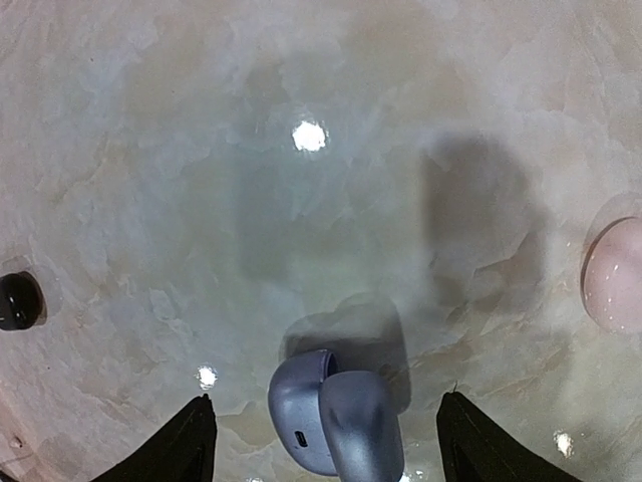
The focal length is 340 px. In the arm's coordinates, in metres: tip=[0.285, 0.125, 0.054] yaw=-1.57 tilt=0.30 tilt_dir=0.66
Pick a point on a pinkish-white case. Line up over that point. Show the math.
Pinkish-white case: pixel (614, 276)
Spot straight below the gripper: (335, 384)
Offset right in the image ≈ 0.113 m
Offset up in the image ≈ 0.032 m
Image right, in the arm's axes = (cos(yaw), sin(yaw)) = (cos(-1.57), sin(-1.57)) = (0.001, -1.000)
Image up, in the arm's axes = (-sin(yaw), cos(yaw)) = (1.000, 0.001)
Move = offset right × image right + offset up × image up = 0.113 × (0.001, -1.000) + 0.032 × (1.000, 0.001) = (0.032, -0.113) m
New position = tip + move = (0.285, 0.125) + (0.032, -0.113) = (0.317, 0.012) m
Length of the move = √(0.032² + (-0.113)²) = 0.117 m
Lined up already (within 0.02 m)? 0.117 ≥ 0.02, so no
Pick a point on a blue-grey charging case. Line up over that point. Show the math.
Blue-grey charging case: pixel (336, 427)
Spot straight below the gripper: (335, 384)
Offset right in the image ≈ 0.002 m
Offset up in the image ≈ -0.014 m
Image right, in the arm's axes = (cos(yaw), sin(yaw)) = (cos(-1.57), sin(-1.57)) = (0.001, -1.000)
Image up, in the arm's axes = (-sin(yaw), cos(yaw)) = (1.000, 0.001)
Move = offset right × image right + offset up × image up = 0.002 × (0.001, -1.000) + (-0.014) × (1.000, 0.001) = (-0.014, -0.002) m
New position = tip + move = (0.285, 0.125) + (-0.014, -0.002) = (0.271, 0.123) m
Length of the move = √((-0.014)² + (-0.002)²) = 0.014 m
Lined up already (within 0.02 m)? 0.014 < 0.02, so yes
